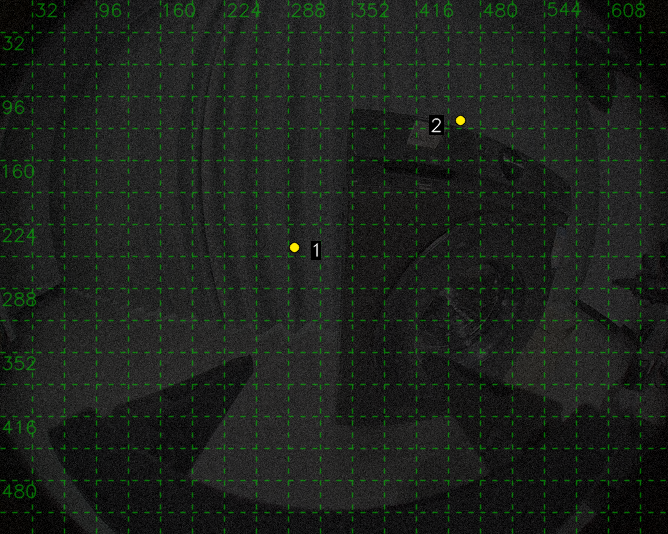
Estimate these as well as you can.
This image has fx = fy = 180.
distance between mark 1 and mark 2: 1003 millimetres
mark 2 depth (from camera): 579 millimetres
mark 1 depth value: 824 millimetres
